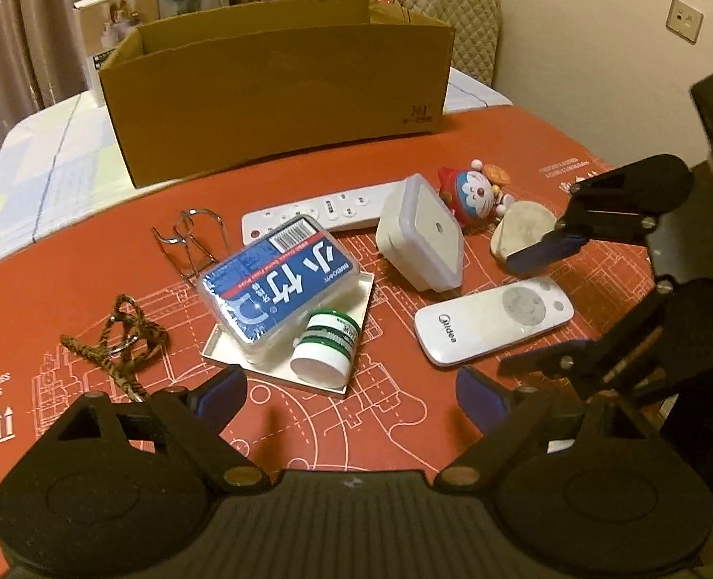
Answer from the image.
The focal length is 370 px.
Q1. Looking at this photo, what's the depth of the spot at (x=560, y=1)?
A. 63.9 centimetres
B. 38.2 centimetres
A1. A. 63.9 centimetres

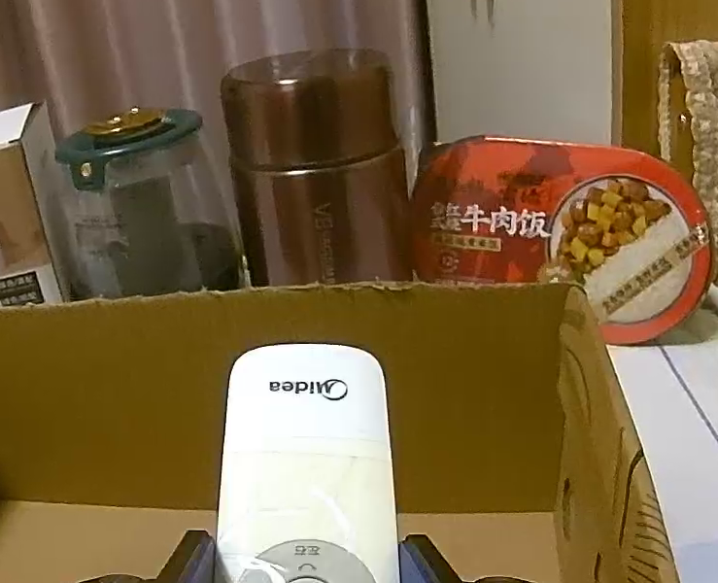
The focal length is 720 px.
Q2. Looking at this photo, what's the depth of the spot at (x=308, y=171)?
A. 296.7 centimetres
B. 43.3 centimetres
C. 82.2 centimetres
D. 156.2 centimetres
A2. B. 43.3 centimetres

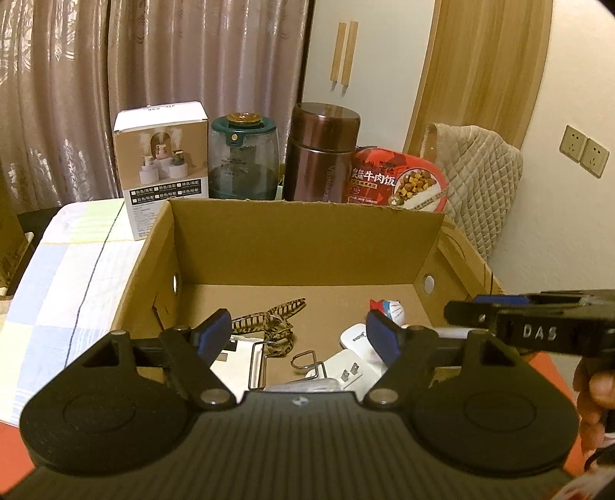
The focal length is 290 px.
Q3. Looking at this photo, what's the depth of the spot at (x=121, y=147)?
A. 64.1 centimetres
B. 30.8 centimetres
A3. B. 30.8 centimetres

